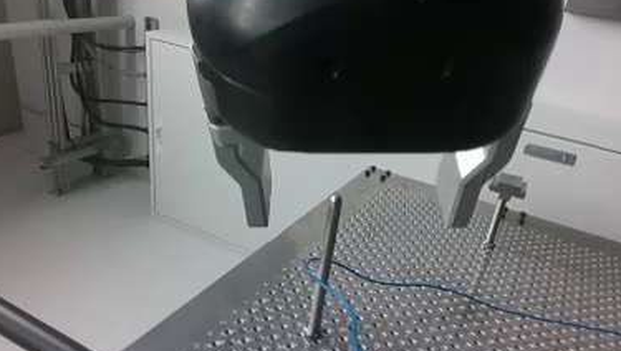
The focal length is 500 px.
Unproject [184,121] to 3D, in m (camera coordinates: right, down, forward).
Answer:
(-0.428, -0.183, 1.731)

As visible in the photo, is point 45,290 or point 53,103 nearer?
point 45,290

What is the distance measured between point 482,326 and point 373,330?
12.8 centimetres

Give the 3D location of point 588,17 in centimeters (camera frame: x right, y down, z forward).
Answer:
(71.9, -40.8, 130.4)

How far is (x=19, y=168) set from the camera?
2.22 metres

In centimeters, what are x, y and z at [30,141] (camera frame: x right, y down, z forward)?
(-136.3, -16.4, 249.7)

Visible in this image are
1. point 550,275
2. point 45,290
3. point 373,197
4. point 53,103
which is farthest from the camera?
point 53,103

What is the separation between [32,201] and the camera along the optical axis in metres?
1.99

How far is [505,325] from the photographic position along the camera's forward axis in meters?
0.56

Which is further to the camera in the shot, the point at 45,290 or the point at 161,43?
the point at 161,43

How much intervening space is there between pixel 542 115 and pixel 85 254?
1485 mm

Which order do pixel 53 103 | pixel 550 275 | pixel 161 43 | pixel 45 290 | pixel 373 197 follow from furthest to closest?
pixel 53 103, pixel 161 43, pixel 45 290, pixel 373 197, pixel 550 275

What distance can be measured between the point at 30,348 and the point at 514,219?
2.270 ft

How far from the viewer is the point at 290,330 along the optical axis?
0.51 metres

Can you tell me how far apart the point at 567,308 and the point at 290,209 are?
1.11 meters

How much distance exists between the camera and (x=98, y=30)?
1.88 metres

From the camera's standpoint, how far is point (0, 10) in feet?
7.23

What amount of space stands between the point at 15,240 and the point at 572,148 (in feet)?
5.72

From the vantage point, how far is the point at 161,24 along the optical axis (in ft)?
6.43

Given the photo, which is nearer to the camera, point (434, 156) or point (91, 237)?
point (434, 156)

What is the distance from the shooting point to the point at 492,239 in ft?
2.35

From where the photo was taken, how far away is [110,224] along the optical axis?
1898 millimetres

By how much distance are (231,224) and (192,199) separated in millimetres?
174
